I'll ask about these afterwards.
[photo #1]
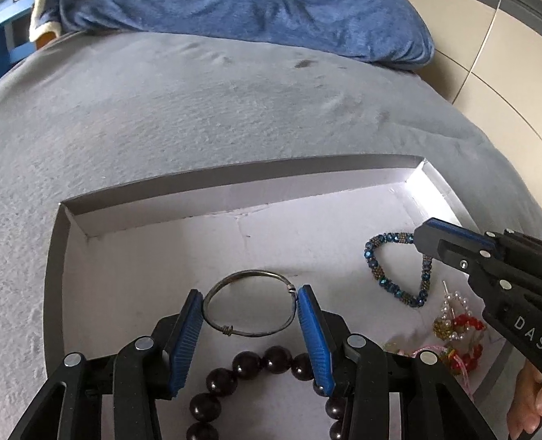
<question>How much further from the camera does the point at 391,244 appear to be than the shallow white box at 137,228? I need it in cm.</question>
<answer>4</answer>
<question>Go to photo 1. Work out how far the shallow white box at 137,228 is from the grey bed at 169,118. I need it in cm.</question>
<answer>14</answer>
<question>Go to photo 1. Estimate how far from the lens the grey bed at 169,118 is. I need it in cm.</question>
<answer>23</answer>
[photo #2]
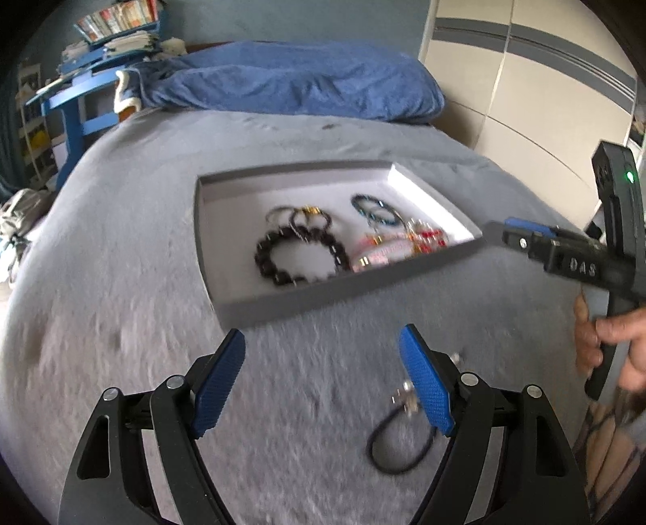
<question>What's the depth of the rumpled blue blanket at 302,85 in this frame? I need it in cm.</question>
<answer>76</answer>
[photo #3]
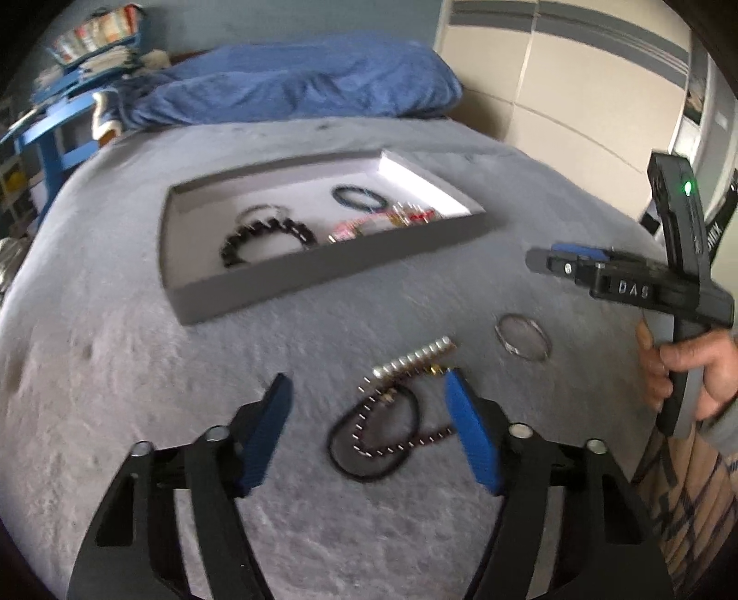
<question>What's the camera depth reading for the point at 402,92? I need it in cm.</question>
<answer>80</answer>
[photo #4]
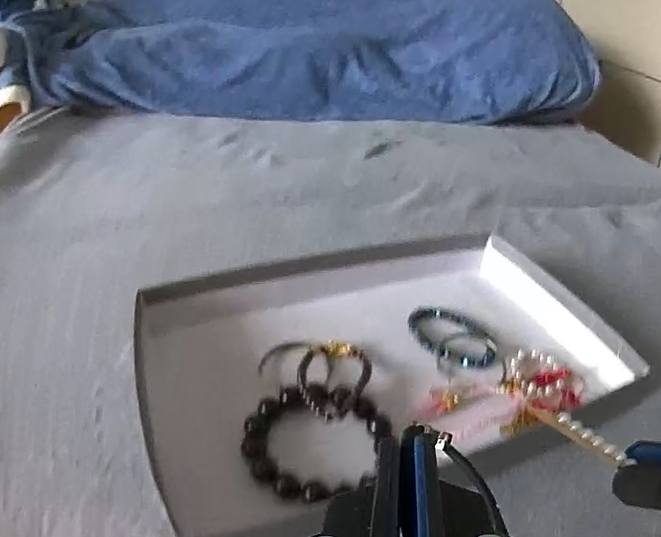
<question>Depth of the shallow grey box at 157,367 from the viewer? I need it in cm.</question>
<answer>29</answer>
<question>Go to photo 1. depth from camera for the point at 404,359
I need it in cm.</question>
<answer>7</answer>
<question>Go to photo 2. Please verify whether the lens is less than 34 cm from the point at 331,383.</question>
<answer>Yes</answer>
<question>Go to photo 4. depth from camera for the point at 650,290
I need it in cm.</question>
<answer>41</answer>
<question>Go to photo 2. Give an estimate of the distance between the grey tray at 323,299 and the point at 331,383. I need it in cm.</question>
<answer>6</answer>
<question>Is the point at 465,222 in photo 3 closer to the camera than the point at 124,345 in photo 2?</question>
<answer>No</answer>
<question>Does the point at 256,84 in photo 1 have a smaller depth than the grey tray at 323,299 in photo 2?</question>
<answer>No</answer>
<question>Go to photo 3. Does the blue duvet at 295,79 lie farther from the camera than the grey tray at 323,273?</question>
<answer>Yes</answer>
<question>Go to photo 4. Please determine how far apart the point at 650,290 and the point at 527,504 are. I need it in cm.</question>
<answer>31</answer>
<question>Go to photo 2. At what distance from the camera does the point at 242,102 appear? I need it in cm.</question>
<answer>72</answer>
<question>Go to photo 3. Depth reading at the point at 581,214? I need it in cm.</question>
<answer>44</answer>
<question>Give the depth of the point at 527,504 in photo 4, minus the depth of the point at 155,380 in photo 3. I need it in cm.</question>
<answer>8</answer>
